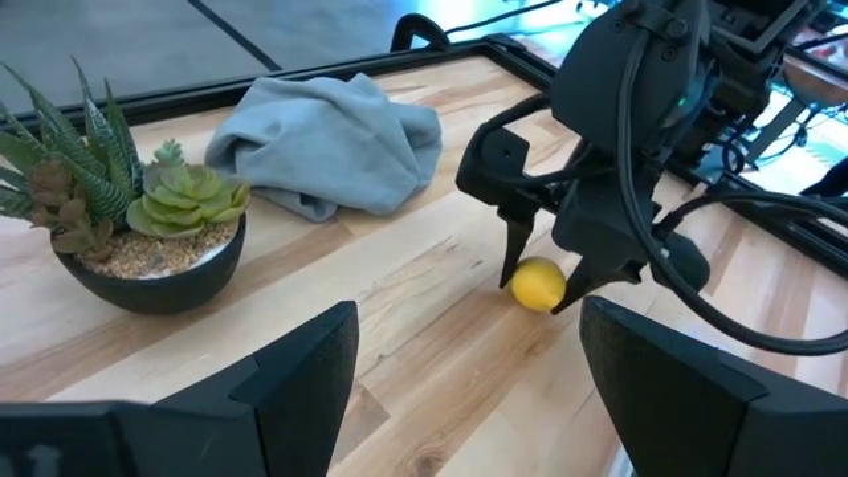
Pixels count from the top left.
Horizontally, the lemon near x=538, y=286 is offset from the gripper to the right.
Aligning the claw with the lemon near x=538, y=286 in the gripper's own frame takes 7.6 cm right and 9.3 cm down.
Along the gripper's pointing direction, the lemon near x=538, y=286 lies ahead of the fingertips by 21.1 cm.
